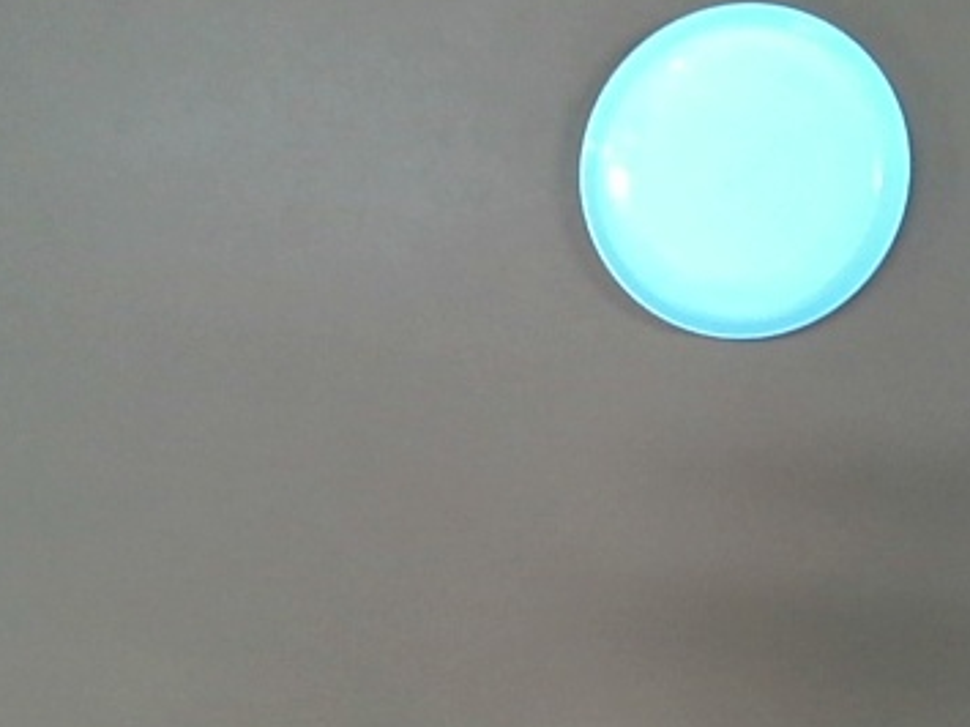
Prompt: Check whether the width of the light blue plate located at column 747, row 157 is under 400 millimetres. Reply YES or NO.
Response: YES

